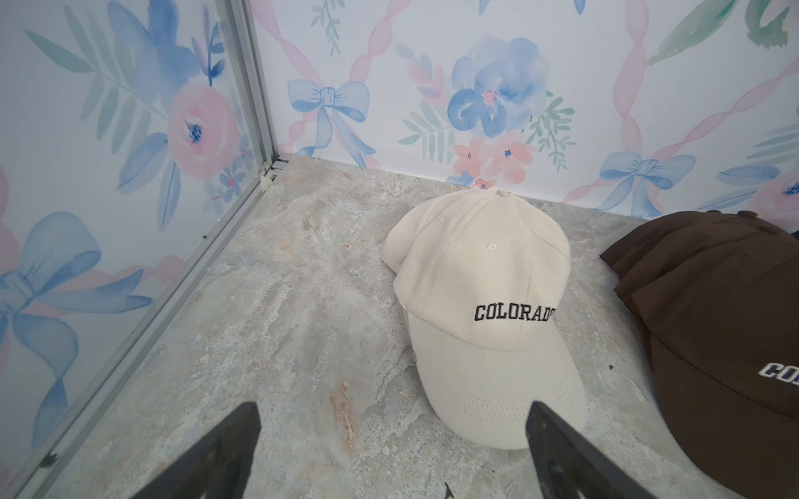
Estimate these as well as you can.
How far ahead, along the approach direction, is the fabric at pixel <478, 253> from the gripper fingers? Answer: About 17.2 cm, forward only.
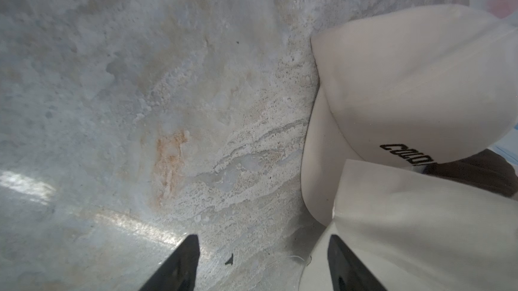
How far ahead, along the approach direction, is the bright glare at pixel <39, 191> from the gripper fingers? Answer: About 2.0 cm, forward only.
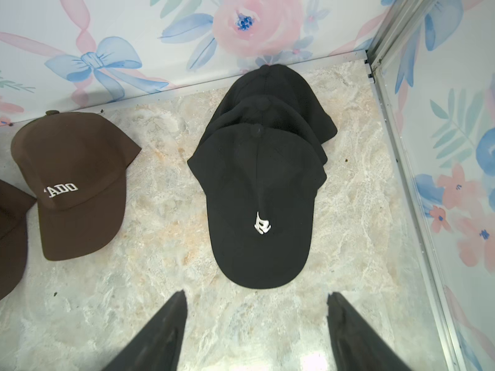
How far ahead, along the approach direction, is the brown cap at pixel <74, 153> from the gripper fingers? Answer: About 23.5 cm, forward only.
